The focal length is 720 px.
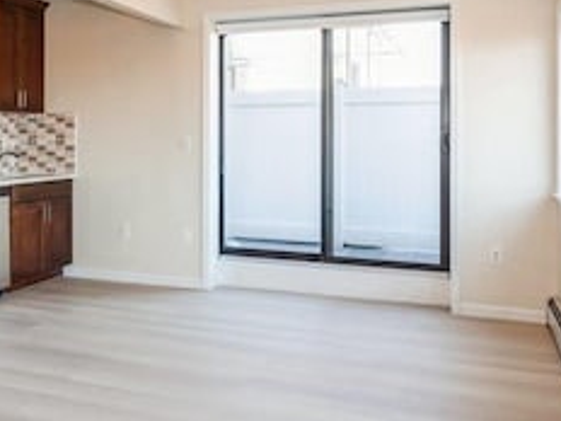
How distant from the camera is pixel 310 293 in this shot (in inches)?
231

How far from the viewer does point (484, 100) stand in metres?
5.30

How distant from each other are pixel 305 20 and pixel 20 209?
2.68 m

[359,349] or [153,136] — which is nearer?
[359,349]

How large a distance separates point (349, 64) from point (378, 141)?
2.14 ft

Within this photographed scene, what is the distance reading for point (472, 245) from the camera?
5.43 meters

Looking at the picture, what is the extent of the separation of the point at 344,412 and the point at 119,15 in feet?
12.5

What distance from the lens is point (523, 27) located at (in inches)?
204

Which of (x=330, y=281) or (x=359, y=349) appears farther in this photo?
(x=330, y=281)

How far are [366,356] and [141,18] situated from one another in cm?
290

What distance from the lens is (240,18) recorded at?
18.6 ft

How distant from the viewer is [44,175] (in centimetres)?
593

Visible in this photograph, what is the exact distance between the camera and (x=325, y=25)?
565 cm

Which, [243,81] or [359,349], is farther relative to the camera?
[243,81]

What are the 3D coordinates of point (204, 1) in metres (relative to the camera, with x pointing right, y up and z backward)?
(-0.62, 1.69, -5.65)

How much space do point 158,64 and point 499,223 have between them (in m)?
2.81

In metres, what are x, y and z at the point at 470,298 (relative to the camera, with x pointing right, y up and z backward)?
(1.25, -0.58, -5.47)

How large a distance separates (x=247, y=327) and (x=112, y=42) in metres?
2.71

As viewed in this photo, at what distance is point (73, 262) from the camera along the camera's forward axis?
243 inches

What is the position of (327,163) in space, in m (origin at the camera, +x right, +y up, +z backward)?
(0.34, 0.40, -5.98)

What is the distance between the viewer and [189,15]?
5.70 meters
